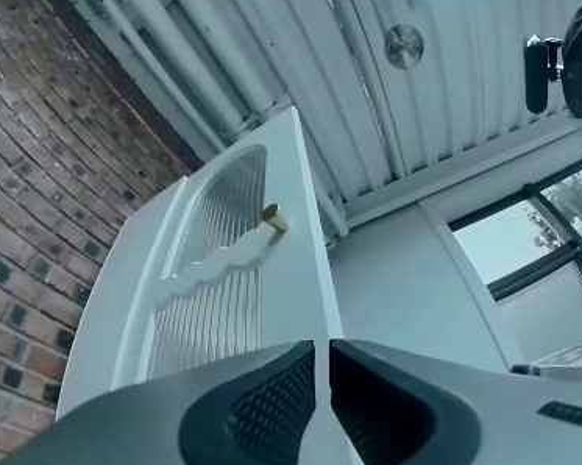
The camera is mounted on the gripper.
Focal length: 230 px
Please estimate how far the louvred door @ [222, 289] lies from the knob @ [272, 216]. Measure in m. approximately 0.087 metres
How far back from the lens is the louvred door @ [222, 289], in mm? approximately 224 millimetres
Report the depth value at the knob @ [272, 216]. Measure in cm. approximately 21.4 centimetres
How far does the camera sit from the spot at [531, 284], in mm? approximately 1164 millimetres
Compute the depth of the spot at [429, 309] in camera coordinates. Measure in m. approximately 1.212 metres
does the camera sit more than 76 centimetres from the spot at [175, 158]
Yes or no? yes
